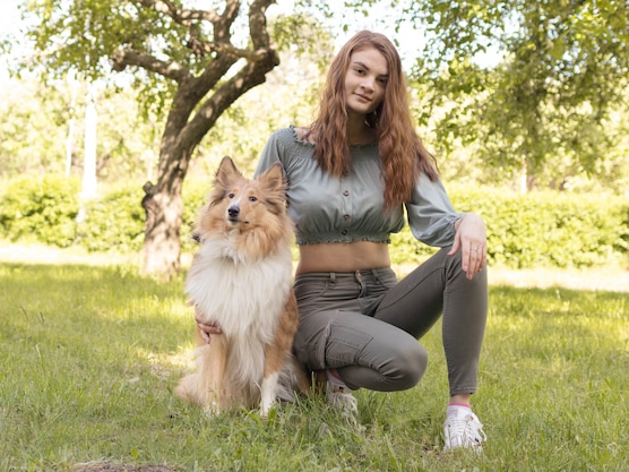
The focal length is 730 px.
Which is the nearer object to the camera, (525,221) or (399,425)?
(399,425)

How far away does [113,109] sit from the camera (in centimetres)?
2991

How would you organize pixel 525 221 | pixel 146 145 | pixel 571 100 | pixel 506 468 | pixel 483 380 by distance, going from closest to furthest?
pixel 506 468 → pixel 483 380 → pixel 571 100 → pixel 525 221 → pixel 146 145

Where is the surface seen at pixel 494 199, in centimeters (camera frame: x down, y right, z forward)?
(-88, 438, 1759)

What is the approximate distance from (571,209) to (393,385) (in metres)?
15.0

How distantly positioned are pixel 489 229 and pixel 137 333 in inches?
482

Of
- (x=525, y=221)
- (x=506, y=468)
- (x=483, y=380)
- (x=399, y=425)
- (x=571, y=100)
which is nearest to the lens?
(x=506, y=468)

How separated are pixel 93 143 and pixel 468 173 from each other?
638 inches

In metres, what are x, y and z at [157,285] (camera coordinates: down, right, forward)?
(0.67, -2.11, 9.80)

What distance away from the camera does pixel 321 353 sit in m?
3.72

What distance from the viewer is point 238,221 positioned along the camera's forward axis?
146 inches

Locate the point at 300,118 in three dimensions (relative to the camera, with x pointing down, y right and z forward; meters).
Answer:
(-4.27, -0.51, 26.40)

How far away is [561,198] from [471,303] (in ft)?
49.7

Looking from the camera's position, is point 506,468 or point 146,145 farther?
point 146,145

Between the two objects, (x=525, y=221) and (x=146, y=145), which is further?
(x=146, y=145)

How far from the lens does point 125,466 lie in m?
2.92

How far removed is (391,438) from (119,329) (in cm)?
383

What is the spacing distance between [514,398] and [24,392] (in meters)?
2.89

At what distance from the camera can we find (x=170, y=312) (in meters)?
7.76

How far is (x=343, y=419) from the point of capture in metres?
3.74

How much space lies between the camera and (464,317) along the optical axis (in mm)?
3516

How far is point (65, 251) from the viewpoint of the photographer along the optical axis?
1821cm

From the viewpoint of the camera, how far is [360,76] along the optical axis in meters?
3.87
